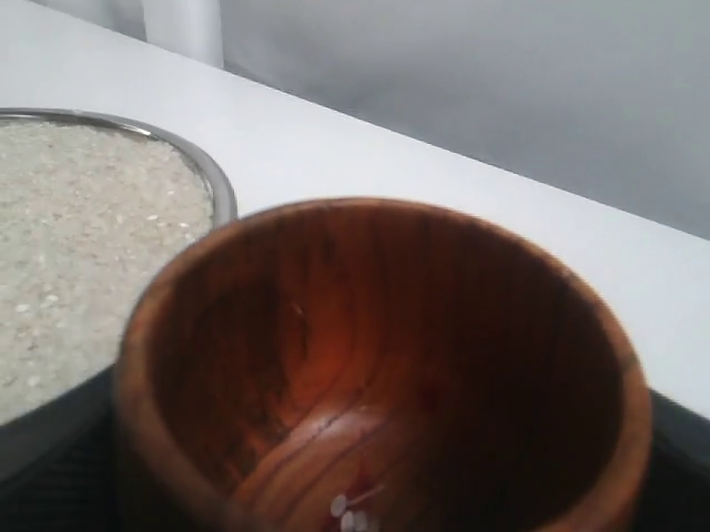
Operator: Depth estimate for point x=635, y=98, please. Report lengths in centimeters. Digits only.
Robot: 29.9
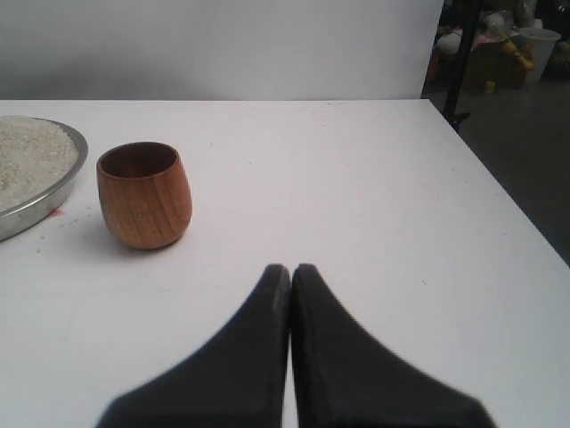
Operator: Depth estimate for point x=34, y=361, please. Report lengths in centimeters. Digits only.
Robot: 29.8
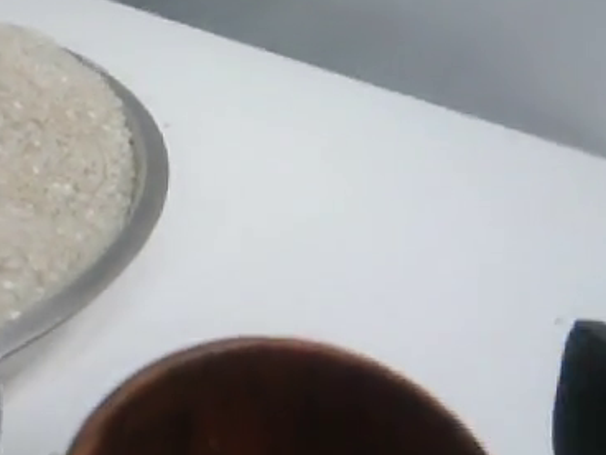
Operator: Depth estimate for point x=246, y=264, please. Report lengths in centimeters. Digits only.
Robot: 29.3
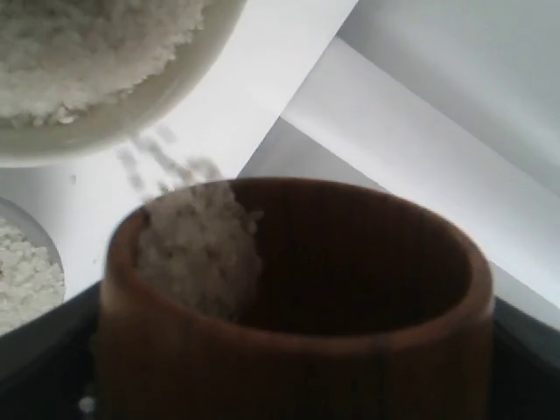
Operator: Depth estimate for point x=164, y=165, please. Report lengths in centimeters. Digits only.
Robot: 26.9
